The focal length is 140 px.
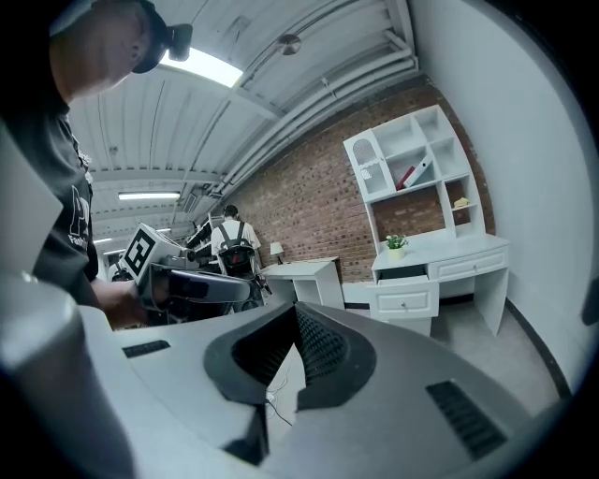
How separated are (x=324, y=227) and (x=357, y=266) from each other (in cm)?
65.9

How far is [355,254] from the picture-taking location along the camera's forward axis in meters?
1.651

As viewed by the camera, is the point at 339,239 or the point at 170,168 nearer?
the point at 339,239

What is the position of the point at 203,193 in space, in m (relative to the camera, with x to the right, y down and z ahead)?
(-2.281, -1.029, 3.047)

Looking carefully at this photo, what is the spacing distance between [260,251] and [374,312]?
236.6 centimetres

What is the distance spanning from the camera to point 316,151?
5.780 ft

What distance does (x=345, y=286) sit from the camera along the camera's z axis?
1.743 meters

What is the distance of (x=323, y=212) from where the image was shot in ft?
6.044

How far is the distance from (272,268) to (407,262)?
1.667 metres

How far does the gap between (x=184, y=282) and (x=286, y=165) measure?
2.276 metres

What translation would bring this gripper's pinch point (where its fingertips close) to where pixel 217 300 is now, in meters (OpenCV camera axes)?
(-0.088, 0.027, 0.043)

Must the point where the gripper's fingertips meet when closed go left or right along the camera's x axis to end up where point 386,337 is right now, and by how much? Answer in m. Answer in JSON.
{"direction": "right", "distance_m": 0.048}

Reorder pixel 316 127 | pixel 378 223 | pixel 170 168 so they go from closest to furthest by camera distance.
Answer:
pixel 378 223, pixel 316 127, pixel 170 168

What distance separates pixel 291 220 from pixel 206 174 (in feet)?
7.141

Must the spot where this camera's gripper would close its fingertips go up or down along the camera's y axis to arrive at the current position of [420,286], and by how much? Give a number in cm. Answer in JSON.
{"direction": "down", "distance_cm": 20.9}

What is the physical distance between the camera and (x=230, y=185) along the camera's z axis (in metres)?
2.721

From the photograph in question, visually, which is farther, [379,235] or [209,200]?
[209,200]

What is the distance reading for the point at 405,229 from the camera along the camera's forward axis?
49.99 inches

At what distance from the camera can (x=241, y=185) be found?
291.6 centimetres

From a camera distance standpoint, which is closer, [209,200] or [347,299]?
[347,299]

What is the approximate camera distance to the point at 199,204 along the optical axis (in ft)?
11.101

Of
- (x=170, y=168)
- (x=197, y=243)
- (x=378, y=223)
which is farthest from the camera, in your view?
(x=197, y=243)

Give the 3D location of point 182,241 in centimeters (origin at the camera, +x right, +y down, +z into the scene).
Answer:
(-432.5, 26.7, 455.4)

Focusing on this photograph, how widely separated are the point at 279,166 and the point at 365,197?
1.556 m

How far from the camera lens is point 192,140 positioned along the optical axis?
1669mm

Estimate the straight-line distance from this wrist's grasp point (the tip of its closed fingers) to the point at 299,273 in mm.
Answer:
1396

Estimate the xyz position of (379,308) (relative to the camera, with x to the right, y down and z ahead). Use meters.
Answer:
(0.479, 0.423, 0.690)
